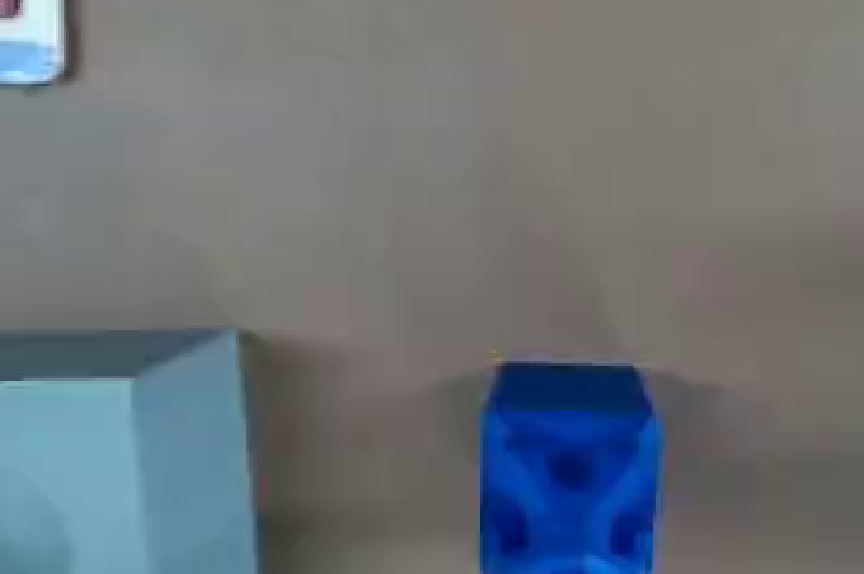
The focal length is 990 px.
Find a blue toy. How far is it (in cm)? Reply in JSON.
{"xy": [567, 473], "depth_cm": 24.5}
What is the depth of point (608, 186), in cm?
31.0
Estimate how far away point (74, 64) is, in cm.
30.5
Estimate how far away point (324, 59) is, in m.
0.30
